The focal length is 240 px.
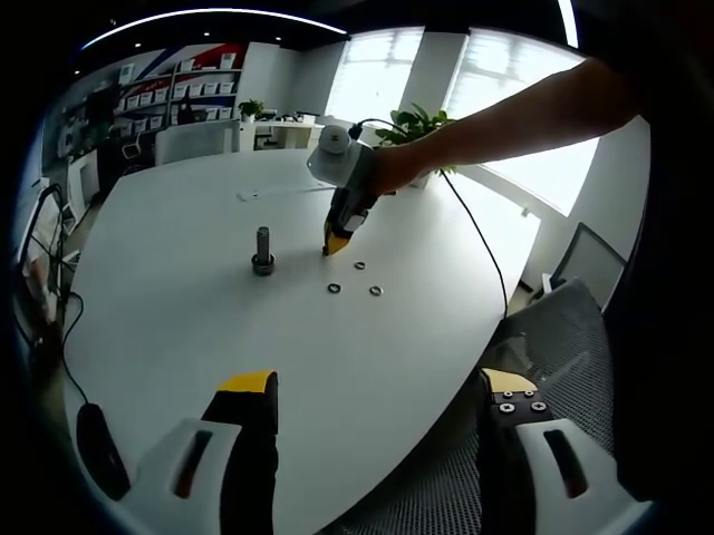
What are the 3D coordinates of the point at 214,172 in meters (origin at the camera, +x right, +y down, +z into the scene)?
(-0.539, -0.347, 0.632)

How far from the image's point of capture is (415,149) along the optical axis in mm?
279

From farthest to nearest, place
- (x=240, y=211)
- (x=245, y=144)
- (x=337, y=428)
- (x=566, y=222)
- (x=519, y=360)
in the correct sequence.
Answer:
(x=245, y=144) → (x=566, y=222) → (x=240, y=211) → (x=519, y=360) → (x=337, y=428)

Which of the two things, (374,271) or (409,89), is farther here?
(409,89)

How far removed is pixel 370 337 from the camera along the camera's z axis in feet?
0.953

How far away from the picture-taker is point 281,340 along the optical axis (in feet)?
0.822

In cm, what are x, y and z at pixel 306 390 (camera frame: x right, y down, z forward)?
(-6.5, 12.0, 21.2)

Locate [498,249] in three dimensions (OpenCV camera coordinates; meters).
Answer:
(0.403, -0.074, 0.668)

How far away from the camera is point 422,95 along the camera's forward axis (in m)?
2.428

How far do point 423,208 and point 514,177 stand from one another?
208.5 cm

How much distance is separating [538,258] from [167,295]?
2752mm

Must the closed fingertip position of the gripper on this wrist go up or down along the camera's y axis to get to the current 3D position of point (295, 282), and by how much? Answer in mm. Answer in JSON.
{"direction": "up", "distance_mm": 44}

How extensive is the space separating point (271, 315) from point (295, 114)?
170.55 inches

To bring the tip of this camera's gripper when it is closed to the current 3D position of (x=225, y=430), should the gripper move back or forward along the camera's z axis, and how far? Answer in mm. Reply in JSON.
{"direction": "back", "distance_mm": 60}

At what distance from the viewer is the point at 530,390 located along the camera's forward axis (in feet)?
0.251

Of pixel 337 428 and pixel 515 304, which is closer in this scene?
pixel 337 428

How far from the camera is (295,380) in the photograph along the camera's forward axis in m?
0.217

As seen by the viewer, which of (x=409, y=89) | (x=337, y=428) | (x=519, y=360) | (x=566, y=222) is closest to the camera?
(x=337, y=428)

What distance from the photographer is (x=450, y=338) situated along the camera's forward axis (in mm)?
319

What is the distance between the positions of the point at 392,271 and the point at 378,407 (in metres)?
0.247

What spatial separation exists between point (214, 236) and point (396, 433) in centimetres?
42.2

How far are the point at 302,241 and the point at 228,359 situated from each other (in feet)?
0.863

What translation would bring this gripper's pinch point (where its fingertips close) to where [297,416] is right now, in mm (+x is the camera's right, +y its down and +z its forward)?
(-73, 78, 71)

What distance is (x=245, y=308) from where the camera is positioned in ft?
0.886

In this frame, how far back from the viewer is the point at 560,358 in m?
0.227

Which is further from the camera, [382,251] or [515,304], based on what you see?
[515,304]

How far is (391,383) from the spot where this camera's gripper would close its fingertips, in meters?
0.145
